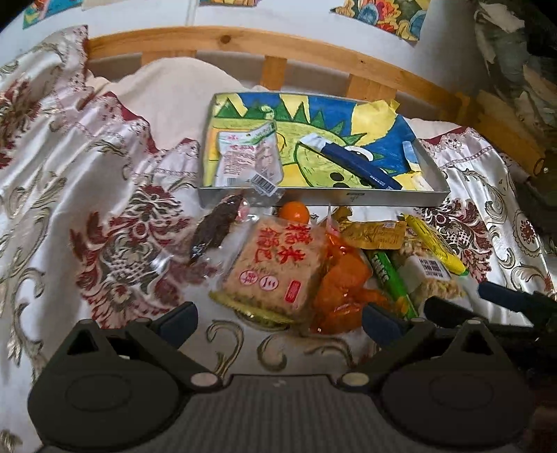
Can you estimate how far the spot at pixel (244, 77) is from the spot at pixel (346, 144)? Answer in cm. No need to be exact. That's roughly 26 cm.
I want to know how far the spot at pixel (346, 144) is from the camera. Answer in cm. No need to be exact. Estimated at 40 cm.
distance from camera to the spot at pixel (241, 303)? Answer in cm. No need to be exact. About 20 cm.
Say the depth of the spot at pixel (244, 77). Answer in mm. Approximately 451 mm.
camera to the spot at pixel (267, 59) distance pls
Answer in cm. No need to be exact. 42 cm from the camera.
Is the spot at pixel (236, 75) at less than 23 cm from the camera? no
